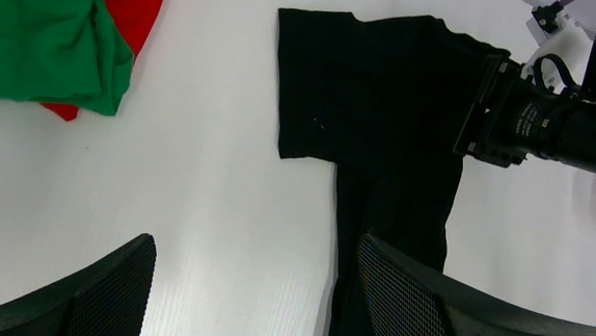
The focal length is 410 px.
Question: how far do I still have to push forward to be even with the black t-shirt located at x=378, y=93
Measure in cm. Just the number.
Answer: 31.7

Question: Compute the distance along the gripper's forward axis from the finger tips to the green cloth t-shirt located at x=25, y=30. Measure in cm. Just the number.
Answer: 23.6

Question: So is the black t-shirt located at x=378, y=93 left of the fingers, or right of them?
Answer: right

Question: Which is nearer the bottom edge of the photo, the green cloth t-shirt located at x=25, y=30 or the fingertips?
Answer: the fingertips

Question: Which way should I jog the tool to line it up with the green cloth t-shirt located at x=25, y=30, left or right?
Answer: left

